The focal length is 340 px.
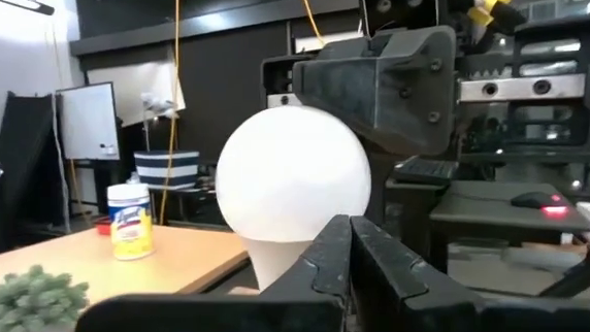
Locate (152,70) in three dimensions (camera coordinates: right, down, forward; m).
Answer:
(-1.564, -1.046, 3.744)

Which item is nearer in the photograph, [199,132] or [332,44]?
[332,44]

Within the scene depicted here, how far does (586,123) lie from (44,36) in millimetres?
4830

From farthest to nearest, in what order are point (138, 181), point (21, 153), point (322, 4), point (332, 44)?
point (21, 153) → point (322, 4) → point (138, 181) → point (332, 44)

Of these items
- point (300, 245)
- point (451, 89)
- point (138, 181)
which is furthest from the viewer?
point (138, 181)

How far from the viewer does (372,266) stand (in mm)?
72

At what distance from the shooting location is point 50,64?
3.822 m

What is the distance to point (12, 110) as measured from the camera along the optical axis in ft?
11.250

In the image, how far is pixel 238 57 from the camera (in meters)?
3.400

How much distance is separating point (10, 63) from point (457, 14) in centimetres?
455.8

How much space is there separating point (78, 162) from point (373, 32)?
14.240 feet

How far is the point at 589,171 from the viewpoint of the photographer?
9.157ft

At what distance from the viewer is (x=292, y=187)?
0.120 metres

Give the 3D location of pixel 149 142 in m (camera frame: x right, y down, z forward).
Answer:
(-1.642, -0.260, 3.839)

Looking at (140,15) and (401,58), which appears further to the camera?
(140,15)

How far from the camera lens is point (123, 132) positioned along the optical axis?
12.510ft

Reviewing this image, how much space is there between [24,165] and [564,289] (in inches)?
161.05

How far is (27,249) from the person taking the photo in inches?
42.90

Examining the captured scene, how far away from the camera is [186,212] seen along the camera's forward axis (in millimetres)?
3734

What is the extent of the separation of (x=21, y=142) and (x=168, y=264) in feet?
11.039

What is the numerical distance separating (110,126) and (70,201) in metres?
1.044

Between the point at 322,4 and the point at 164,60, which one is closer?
the point at 322,4

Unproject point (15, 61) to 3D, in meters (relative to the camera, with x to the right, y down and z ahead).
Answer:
(-2.849, -1.069, 3.544)
